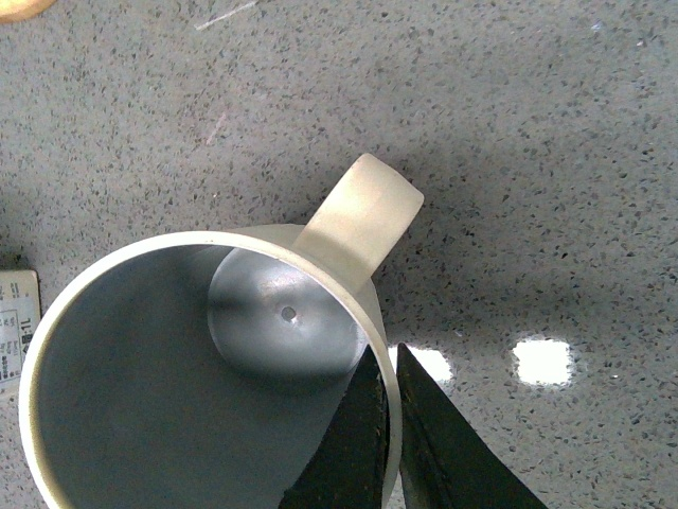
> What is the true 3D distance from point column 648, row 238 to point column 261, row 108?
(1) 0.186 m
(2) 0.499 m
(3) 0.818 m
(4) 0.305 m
1
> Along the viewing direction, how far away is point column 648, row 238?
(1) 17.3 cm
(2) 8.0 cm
1
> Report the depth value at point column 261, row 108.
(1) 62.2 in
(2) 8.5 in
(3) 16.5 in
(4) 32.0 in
2
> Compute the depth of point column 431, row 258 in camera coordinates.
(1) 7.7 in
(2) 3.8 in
1
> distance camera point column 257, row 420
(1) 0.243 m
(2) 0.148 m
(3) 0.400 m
2
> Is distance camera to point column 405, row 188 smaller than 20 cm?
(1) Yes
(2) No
1
